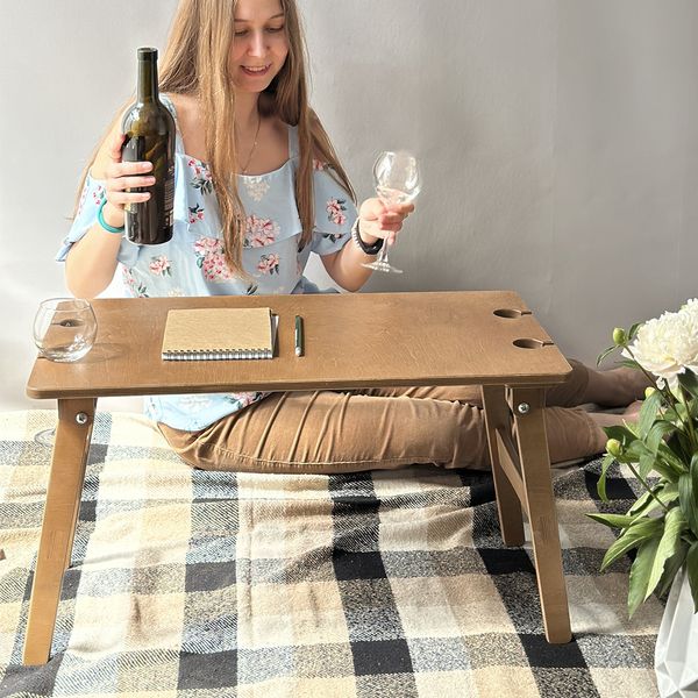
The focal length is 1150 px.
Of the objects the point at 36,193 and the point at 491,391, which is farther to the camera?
the point at 36,193

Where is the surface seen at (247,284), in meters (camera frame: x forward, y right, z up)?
(2.35, -0.21, 0.13)

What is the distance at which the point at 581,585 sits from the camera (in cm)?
204

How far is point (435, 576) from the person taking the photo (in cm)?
205

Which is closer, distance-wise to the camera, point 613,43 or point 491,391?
point 491,391

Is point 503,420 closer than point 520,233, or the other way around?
point 503,420

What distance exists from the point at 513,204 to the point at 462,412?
62cm

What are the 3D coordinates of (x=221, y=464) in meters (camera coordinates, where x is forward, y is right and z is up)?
(2.36, -0.26, -0.24)

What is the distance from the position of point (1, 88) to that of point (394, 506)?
4.04 feet

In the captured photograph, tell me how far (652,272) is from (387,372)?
4.28 feet

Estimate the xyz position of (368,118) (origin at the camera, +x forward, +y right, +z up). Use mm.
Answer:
(2602, 43, 521)

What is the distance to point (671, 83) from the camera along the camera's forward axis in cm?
265

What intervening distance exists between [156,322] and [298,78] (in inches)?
26.9

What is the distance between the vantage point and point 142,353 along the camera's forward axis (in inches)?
70.1

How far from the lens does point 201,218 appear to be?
2.28m

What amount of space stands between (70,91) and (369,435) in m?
1.00

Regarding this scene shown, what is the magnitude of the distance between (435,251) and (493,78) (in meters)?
0.42

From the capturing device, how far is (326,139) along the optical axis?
2.41 meters

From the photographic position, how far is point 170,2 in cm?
246

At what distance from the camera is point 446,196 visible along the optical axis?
8.80 ft

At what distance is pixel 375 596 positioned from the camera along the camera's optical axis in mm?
1992
